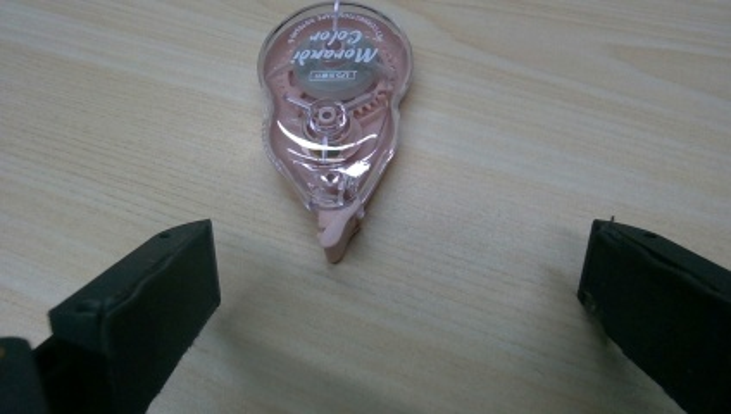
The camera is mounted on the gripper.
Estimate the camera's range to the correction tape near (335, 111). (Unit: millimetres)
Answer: Close to 114 mm.
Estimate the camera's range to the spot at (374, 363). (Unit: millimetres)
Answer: Close to 95 mm.
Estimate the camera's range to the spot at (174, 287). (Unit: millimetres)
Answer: Close to 68 mm.
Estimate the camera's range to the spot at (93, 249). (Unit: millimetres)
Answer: Close to 113 mm.
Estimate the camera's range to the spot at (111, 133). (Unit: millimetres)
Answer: Close to 132 mm.
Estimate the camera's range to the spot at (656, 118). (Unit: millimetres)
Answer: Close to 124 mm.
